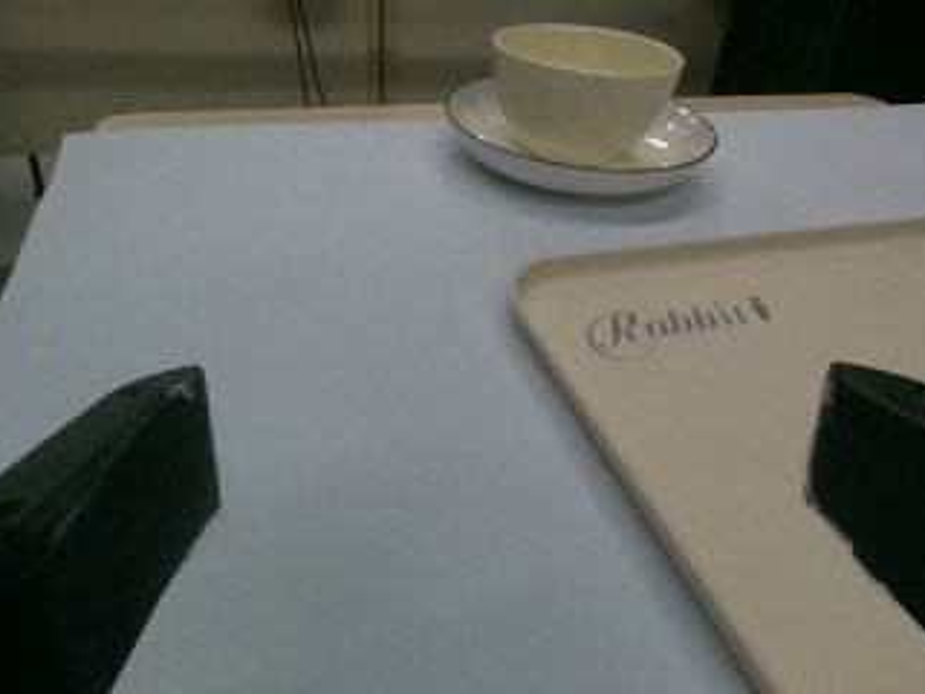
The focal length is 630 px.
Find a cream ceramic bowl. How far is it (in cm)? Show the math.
Location: (585, 79)
Opposite edges: (498, 93), (672, 93)
Span in the image = 672 - 498 = 174 px
Physical span ~ 10.4 cm
Distance from the camera = focal length * physical span / span in the image = 630 * 10.4 / 174 = 37.7 cm
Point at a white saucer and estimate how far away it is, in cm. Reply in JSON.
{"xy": [628, 177], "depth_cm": 36.1}
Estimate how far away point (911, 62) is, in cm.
99.2
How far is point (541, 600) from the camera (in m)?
0.185
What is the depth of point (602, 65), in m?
0.445
